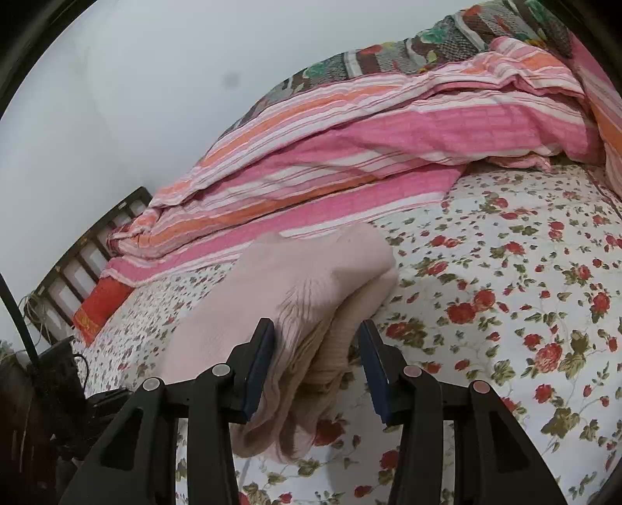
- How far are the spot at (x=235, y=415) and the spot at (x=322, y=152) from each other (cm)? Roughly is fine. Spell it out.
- Thirty-seven centimetres.
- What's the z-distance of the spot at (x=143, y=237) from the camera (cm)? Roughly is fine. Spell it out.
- Seventy centimetres.
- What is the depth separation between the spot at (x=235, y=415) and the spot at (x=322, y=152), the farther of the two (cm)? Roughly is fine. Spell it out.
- Twenty-nine centimetres.
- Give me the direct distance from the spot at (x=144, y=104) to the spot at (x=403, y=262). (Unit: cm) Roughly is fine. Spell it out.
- One hundred twenty-five centimetres.
